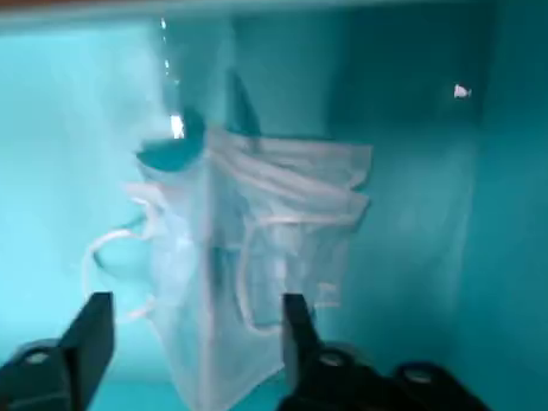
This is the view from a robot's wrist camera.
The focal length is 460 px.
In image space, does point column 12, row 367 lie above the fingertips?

No.

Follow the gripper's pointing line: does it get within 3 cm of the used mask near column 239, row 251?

yes

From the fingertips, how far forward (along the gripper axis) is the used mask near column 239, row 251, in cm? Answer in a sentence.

The forward offset of the used mask near column 239, row 251 from the gripper's fingertips along the tool axis is 4.6 cm.

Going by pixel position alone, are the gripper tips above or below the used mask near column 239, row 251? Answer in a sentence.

The gripper tips appear below the used mask near column 239, row 251 in the photo.

